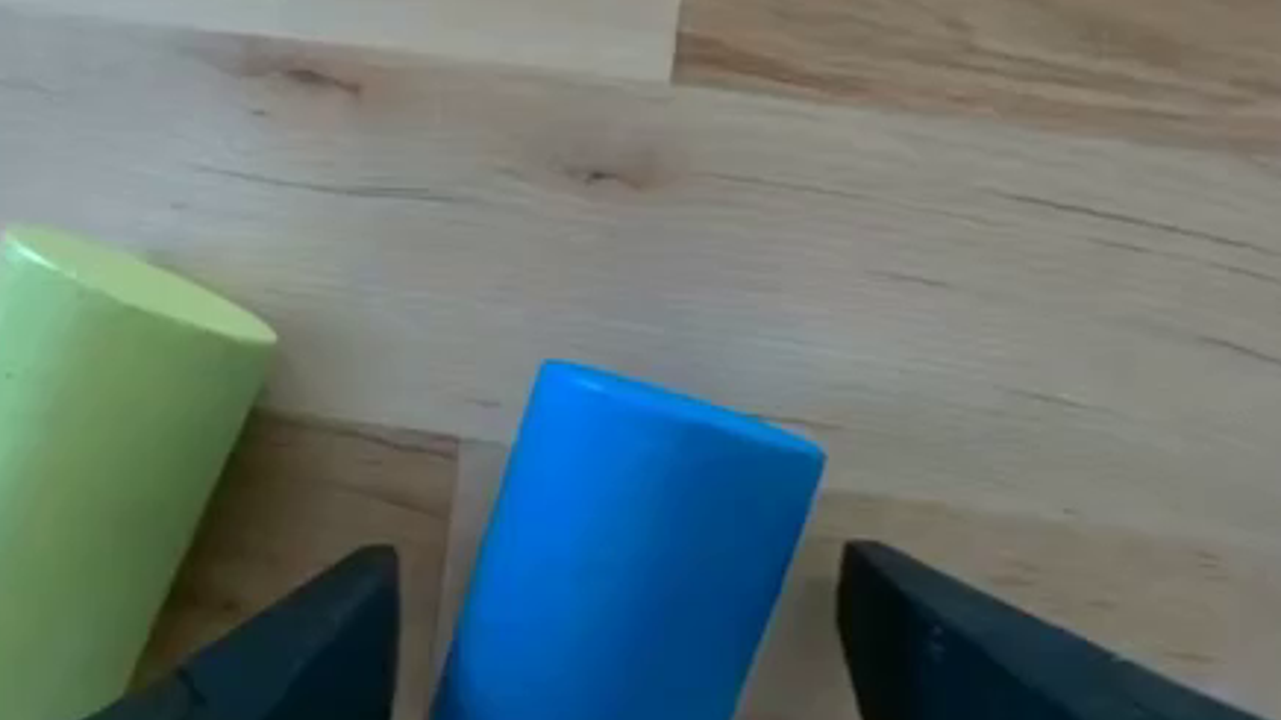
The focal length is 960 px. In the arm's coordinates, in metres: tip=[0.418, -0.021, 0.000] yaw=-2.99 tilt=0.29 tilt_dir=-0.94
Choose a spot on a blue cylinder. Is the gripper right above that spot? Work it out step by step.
Blue cylinder: at (656, 495)
Going straight down, the gripper lands at: (632, 580)
Gap right in the image: about 0.002 m
Gap up in the image: about 0.015 m
Image right, in the arm's axes = (cos(yaw), sin(yaw)) = (cos(-2.99), sin(-2.99)) = (-0.989, -0.151)
Image up, in the arm's axes = (-sin(yaw), cos(yaw)) = (0.151, -0.989)
Move = gap right * image right + gap up * image up = 0.002 * (-0.989, -0.151) + 0.015 * (0.151, -0.989) = (0.000, -0.015) m
New position = tip + move = (0.418, -0.021) + (0.000, -0.015) = (0.418, -0.036) m
Length of the move = sqrt(0.000^2 + (-0.015)^2) = 0.015 m
Lined up (within 0.02 m)? 0.015 < 0.02, so yes
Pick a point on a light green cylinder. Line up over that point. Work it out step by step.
Light green cylinder: at (95, 398)
Going straight down, the gripper lands at: (632, 580)
Gap right in the image: about -0.054 m
Gap up in the image: about 0.021 m
Image right, in the arm's axes = (cos(yaw), sin(yaw)) = (cos(-2.99), sin(-2.99)) = (-0.989, -0.151)
Image up, in the arm's axes = (-sin(yaw), cos(yaw)) = (0.151, -0.989)
Move = gap right * image right + gap up * image up = -0.054 * (-0.989, -0.151) + 0.021 * (0.151, -0.989) = (0.057, -0.013) m
New position = tip + move = (0.418, -0.021) + (0.057, -0.013) = (0.475, -0.034) m
Length of the move = sqrt(0.057^2 + (-0.013)^2) = 0.058 m
Lined up before the move (within 0.02 m)? 0.058 >= 0.02, so no
